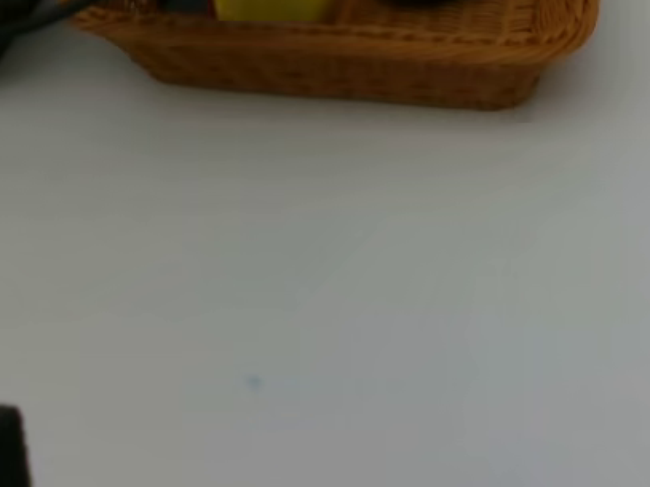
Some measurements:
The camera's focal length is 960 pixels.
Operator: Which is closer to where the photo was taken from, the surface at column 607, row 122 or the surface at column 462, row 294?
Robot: The surface at column 462, row 294
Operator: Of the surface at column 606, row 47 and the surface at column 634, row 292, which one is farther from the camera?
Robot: The surface at column 606, row 47
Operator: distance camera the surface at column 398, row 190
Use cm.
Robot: Approx. 51.2 centimeters
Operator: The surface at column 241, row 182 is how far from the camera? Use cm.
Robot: Approx. 52.8 centimeters
